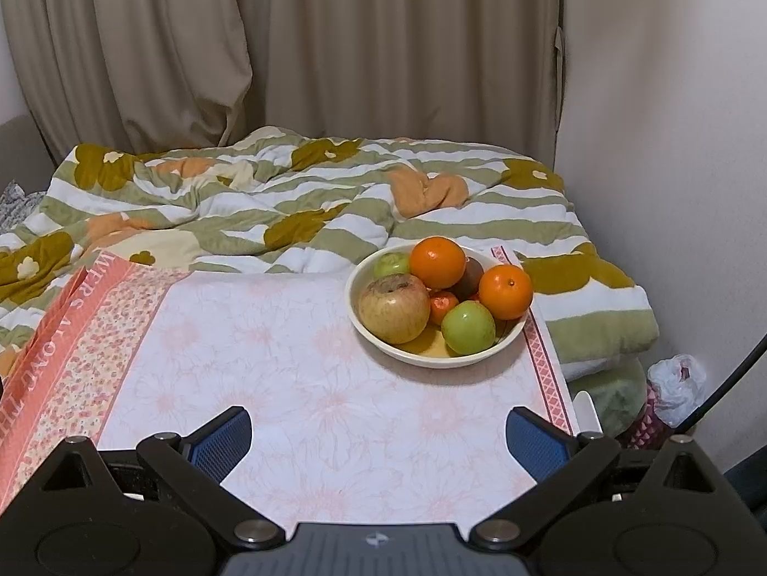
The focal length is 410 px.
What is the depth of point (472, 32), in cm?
119.2
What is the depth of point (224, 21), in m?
1.06
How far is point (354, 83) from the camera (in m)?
1.35
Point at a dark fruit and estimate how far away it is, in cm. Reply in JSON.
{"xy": [469, 278], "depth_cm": 45.6}
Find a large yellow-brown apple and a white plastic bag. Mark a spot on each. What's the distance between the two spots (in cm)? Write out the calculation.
Large yellow-brown apple: at (393, 308), depth ≈ 39.1 cm
White plastic bag: at (677, 385), depth ≈ 67.4 cm
Offset in the image plane ≈ 62.4 cm
Depth offset = 67.4 - 39.1 = 28.3 cm
Distance = sqrt(offset in the image plane^2 + depth offset^2) = sqrt(62.4^2 + 28.3^2) = 68.5 cm
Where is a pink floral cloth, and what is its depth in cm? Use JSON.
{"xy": [315, 361], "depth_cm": 42.5}
